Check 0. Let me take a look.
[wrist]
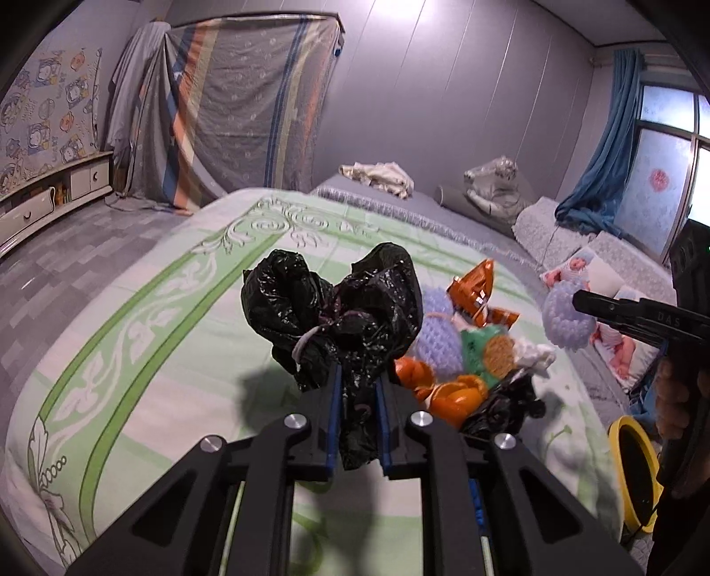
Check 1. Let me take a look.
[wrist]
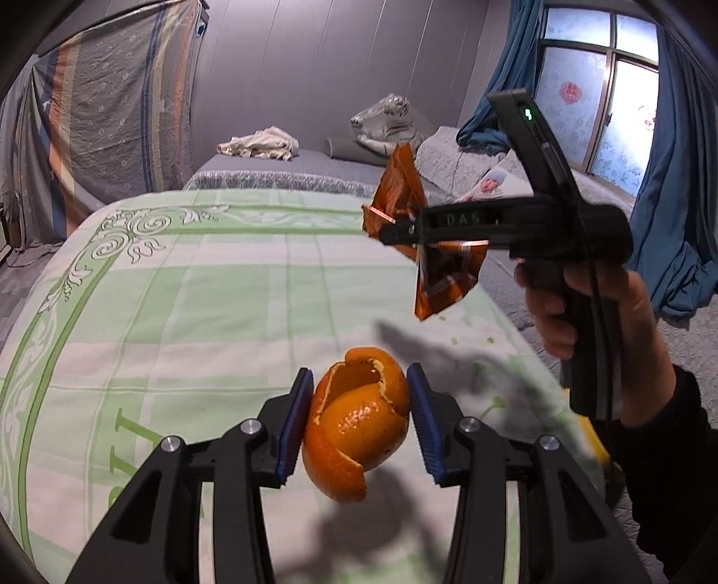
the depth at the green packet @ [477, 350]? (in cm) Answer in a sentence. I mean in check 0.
Looking through the camera, the green packet @ [477, 350] is about 27.1 centimeters away.
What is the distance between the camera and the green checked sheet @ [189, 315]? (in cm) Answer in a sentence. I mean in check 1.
The camera is separated from the green checked sheet @ [189, 315] by 23.9 centimeters.
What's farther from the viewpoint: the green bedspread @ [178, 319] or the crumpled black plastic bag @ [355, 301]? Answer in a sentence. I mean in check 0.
Between the green bedspread @ [178, 319] and the crumpled black plastic bag @ [355, 301], the greater distance from the camera belongs to the green bedspread.
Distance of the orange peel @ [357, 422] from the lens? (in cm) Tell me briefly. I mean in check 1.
The depth of the orange peel @ [357, 422] is 9.3 centimeters.
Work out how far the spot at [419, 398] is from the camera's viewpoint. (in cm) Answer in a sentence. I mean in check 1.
The camera sees the spot at [419, 398] at a depth of 9.7 centimeters.
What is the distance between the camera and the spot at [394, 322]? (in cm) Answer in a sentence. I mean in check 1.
The z-distance from the camera to the spot at [394, 322] is 29.8 centimeters.
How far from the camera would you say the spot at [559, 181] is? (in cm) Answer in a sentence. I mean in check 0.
The camera sees the spot at [559, 181] at a depth of 187.9 centimeters.
